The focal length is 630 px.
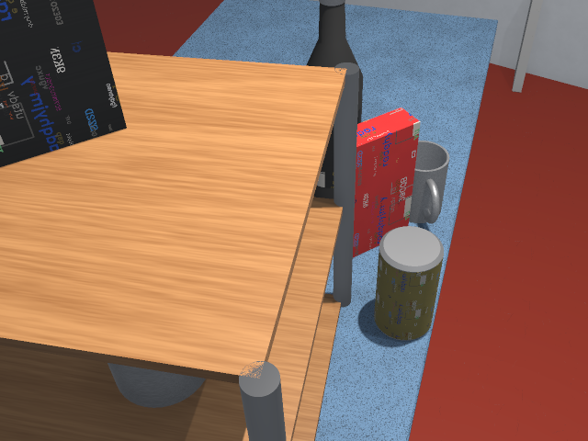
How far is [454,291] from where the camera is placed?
1901mm

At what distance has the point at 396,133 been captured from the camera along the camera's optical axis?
0.71 m

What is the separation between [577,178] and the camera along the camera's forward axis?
7.401ft

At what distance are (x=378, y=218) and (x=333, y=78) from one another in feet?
0.94

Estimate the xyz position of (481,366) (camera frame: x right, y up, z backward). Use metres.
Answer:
(0.506, -0.392, -1.709)

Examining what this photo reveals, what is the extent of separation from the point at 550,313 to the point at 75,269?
170.1cm

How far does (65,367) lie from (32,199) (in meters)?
0.16

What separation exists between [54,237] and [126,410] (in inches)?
6.18

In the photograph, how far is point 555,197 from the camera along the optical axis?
7.173 ft

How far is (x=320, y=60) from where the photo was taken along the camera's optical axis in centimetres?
74.3

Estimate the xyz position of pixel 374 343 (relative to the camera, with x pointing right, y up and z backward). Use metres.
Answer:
(0.090, -0.138, -0.714)

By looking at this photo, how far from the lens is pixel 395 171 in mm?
750

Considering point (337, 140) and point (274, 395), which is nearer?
point (274, 395)

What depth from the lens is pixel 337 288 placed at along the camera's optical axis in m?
0.73

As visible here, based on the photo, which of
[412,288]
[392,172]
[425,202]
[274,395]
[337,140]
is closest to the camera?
[274,395]

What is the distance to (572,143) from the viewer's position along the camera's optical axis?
2404 mm

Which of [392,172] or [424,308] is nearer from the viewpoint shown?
[424,308]

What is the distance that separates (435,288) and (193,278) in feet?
1.19

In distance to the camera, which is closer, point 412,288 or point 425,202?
point 412,288

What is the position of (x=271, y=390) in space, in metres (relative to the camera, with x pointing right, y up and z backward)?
(-0.011, -0.086, -0.320)

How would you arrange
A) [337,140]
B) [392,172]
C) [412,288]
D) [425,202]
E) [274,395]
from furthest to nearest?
1. [425,202]
2. [392,172]
3. [412,288]
4. [337,140]
5. [274,395]

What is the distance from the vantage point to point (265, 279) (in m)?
0.38

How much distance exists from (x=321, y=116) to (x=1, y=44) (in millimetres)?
230
